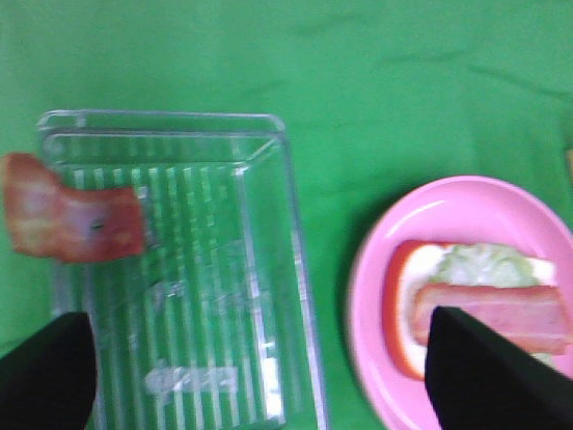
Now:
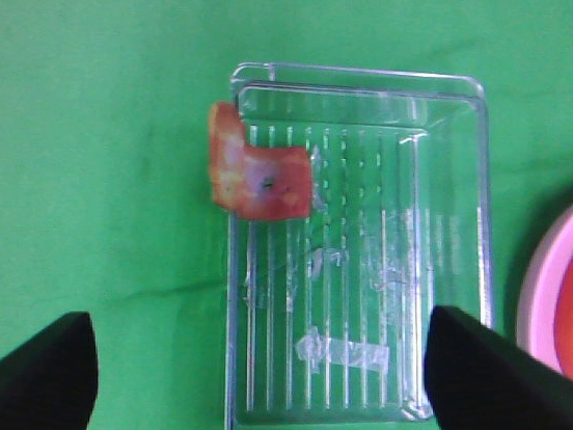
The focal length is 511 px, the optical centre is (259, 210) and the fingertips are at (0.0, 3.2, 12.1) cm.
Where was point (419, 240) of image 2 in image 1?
[254, 263]
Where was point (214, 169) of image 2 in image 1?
[10, 219]
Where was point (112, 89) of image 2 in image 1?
out of view
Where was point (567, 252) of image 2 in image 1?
[381, 259]
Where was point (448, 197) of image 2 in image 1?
[275, 222]
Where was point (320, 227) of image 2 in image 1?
[156, 263]
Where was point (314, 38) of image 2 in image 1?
[132, 84]
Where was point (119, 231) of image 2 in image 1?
out of view
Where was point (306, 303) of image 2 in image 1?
[150, 338]
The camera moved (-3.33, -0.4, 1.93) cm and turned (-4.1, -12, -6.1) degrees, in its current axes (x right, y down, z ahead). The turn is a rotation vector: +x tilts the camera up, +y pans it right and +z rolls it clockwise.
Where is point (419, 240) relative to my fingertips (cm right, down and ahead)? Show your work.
In image 1: (254, 263)
Lens distortion: small
With the camera's turn undone = (254, 263) rotated by (4.1, 12, 6.1) degrees = (358, 232)
Disparity in x = 358 − 419 = -61 px
Pixels from centre = 358 − 259 = 99 px
Depth = (focal length × move right − pixels from centre × move ahead) / disparity = (511 × (-3.33) − 99 × 1.93) / (-61) = (-1701.63 − 191.07) / (-61) = -1892.7 / (-61) = 31.0 cm
Right of the camera = (x − centre x) × depth / focal length = (419 − 259) × 31.0 / 511 = 9.7 cm
Down from the camera = (y − centre y) × depth / focal length = (240 − 210) × 31.0 / 511 = 1.8 cm
Offset = (right, down, depth) − fingertips = (9.7, 1.8, 31.0) − (0.0, 3.2, 12.1) = (9.7, -1.4, 18.9) cm
Between the fingers? no
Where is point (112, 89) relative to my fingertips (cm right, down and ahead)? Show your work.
In image 1: out of view, so can't triangulate
Depth ≈ 28.7 cm
Right of the camera = (x − centre x) × depth / focal length = (112 − 259) × 28.7 / 511 = -8.3 cm
Down from the camera = (y − centre y) × depth / focal length = (89 − 210) × 28.7 / 511 = -6.8 cm
Offset = (right, down, depth) − fingertips = (-8.3, -6.8, 28.7) − (0.0, 3.2, 12.1) = (-8.3, -10.0, 16.6) cm
Between the fingers? no
